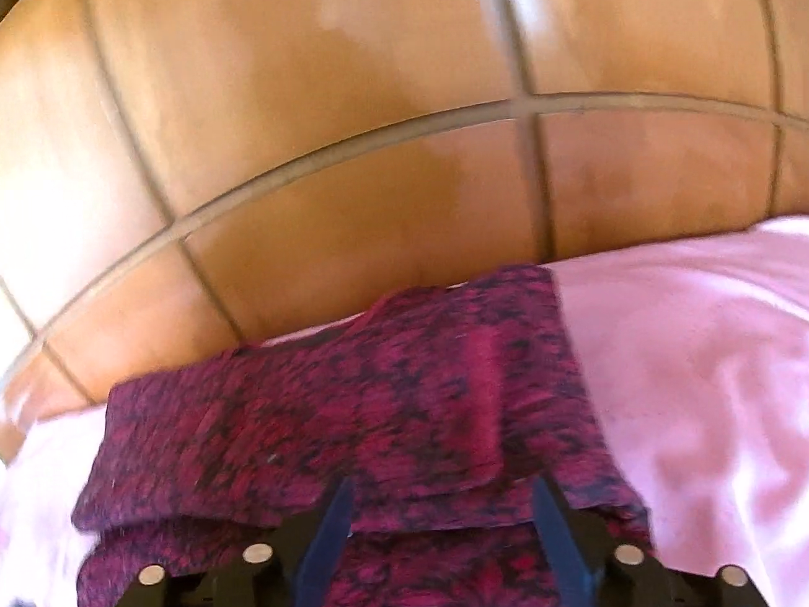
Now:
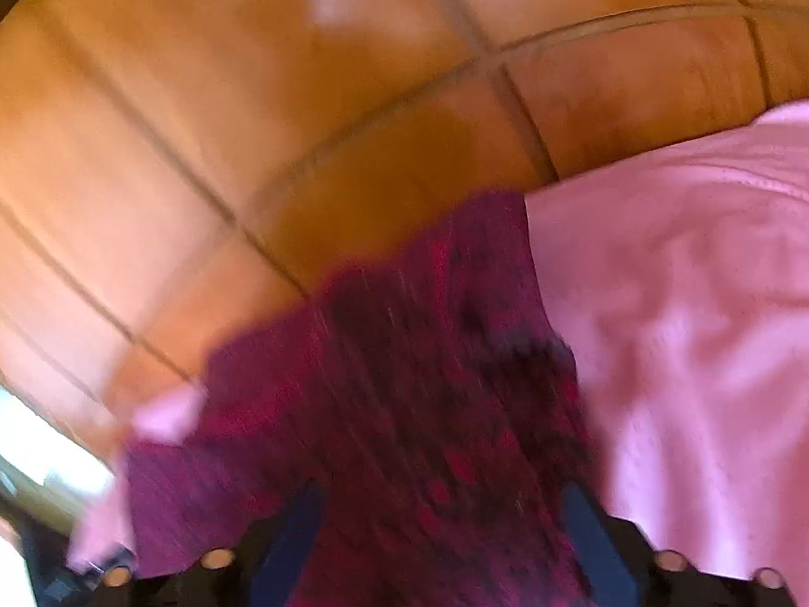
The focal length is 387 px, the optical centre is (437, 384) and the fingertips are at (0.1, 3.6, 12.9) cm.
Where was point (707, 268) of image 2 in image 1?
[758, 405]
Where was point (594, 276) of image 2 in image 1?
[641, 397]
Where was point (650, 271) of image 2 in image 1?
[706, 405]
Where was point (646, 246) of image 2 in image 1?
[695, 370]
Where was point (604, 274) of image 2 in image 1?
[651, 396]
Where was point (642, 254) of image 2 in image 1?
[693, 380]
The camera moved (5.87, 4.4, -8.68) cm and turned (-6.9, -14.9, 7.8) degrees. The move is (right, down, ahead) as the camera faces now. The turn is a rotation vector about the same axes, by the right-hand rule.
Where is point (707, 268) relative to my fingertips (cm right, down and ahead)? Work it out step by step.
Match in image 1: (758, 405)
Lens distortion: too large to triangulate
Depth ≈ 21.1 cm
Right of the camera ≈ 18.6 cm
Down from the camera ≈ -8.0 cm
From the fingertips = (right, down, depth) - fingertips = (18.6, -8.0, 21.1) - (0.1, 3.6, 12.9) = (18.5, -11.6, 8.2) cm
Would closing now pinch that exact spot? no
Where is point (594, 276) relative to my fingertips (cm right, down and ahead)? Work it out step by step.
Match in image 1: (641, 397)
Lens distortion: noticeable, but triangulation still works here
Without the rotation = (641, 397) rotated by (6.9, 14.9, -7.8) degrees = (793, 306)
Shift in x = 793 - 594 = 199 px
Pixels from centre = 793 - 437 = 356 px
Depth = (focal length · move right - pixels from centre · move ahead) / shift = (387 · 5.87 - 356 · (-8.68)) / 199 = (2271.69 - (-3090.08)) / 199 = 5361.77 / 199 = 26.9 cm
Right of the camera ≈ 12.0 cm
Down from the camera ≈ -8.2 cm
From the fingertips = (right, down, depth) - fingertips = (12.0, -8.2, 26.9) - (0.1, 3.6, 12.9) = (11.9, -11.8, 14.0) cm
Would closing now pinch that exact spot? no
